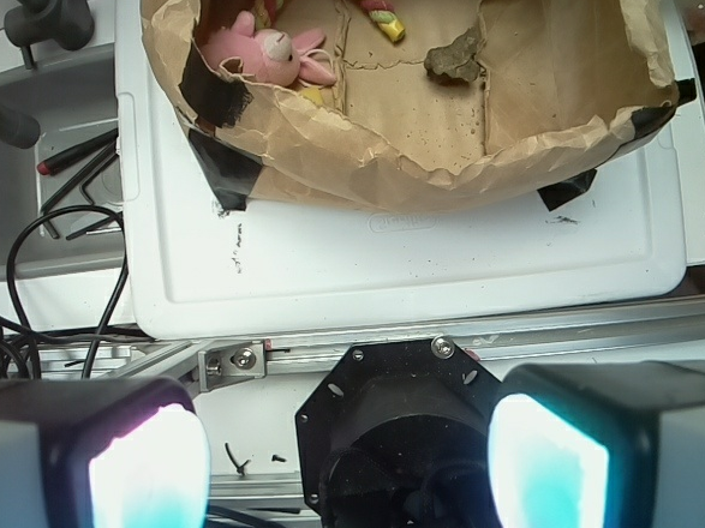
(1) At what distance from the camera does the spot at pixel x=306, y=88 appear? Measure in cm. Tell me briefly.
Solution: About 28.7cm.
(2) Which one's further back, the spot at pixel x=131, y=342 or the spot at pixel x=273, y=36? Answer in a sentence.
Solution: The spot at pixel x=131, y=342, it's more distant.
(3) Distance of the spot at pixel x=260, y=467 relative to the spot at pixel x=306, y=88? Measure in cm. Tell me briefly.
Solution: Roughly 29.5cm in a straight line.
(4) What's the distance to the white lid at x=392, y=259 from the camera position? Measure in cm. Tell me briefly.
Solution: Roughly 28.8cm from the viewpoint.
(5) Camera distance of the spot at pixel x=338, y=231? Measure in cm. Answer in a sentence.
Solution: It's about 29.1cm away.
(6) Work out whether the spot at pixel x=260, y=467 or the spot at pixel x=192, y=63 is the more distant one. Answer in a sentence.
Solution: It's the spot at pixel x=260, y=467.
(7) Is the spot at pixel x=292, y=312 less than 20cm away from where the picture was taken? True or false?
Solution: false
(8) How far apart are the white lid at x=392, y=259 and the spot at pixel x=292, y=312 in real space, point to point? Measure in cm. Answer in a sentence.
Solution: I get 8.2cm.
